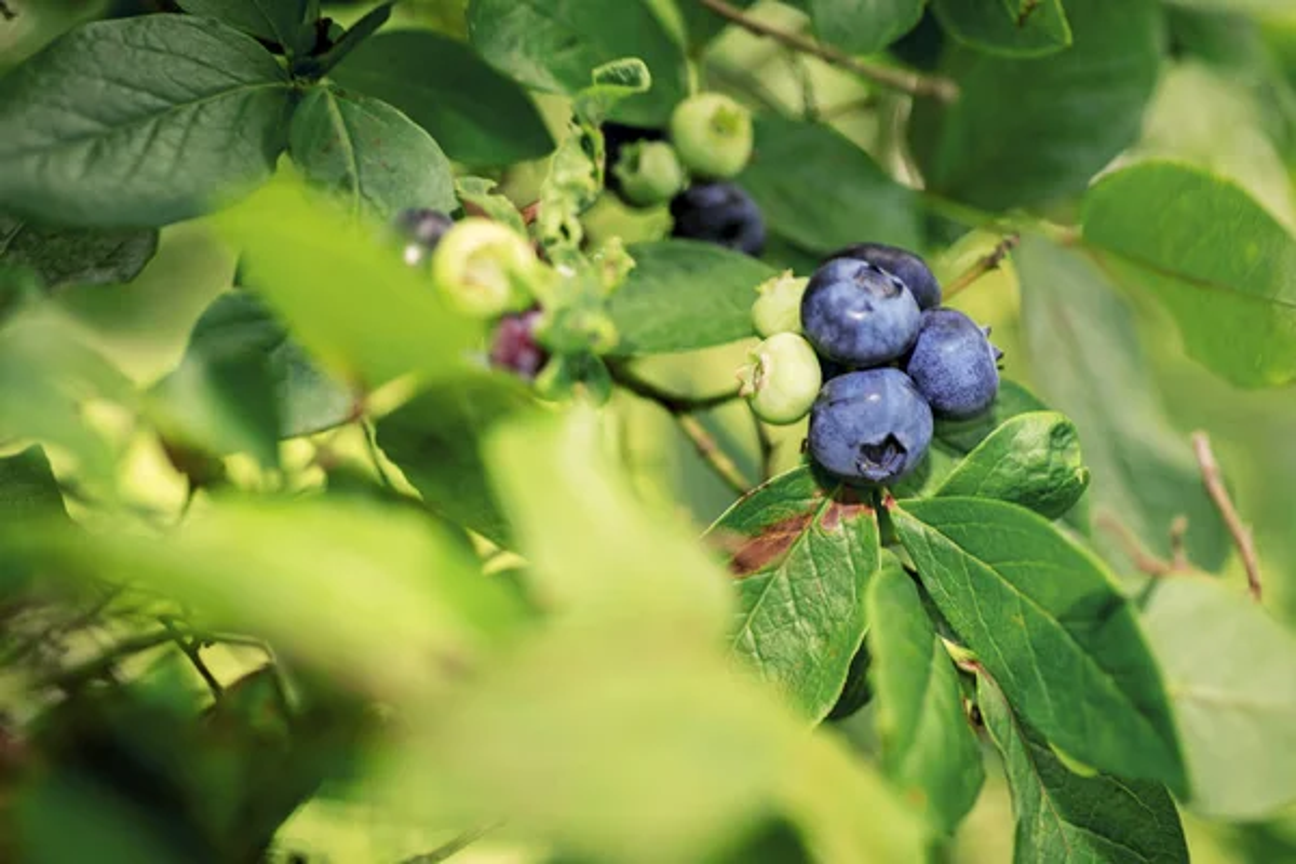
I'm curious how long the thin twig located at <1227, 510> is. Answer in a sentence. I'd guess 2.8 cm.
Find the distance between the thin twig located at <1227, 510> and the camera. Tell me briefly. Depth: 30.6 cm.
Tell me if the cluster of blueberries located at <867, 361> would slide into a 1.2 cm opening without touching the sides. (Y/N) N
